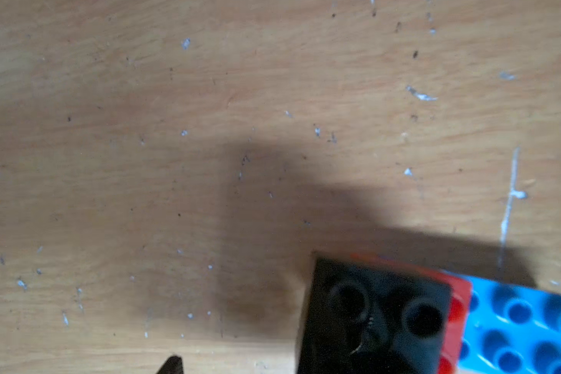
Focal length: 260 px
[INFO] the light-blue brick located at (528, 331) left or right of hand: right
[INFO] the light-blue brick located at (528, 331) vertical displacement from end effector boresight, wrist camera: 15 mm up
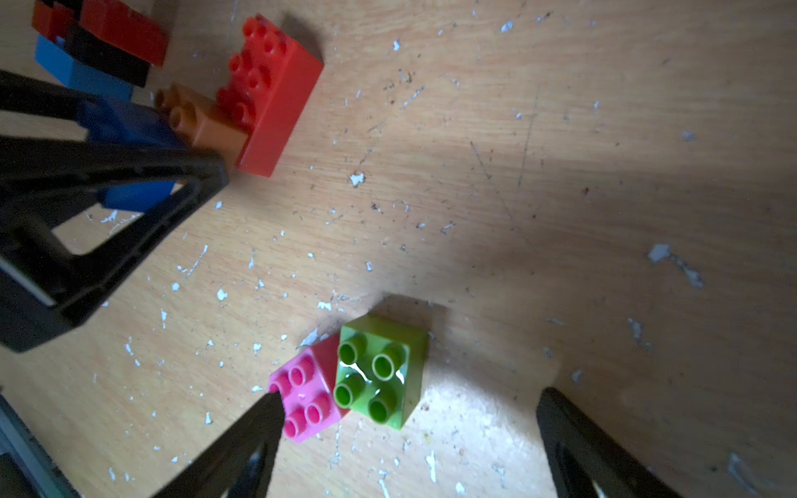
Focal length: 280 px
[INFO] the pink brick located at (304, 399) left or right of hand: left
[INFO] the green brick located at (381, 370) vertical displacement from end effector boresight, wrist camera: 3 mm up
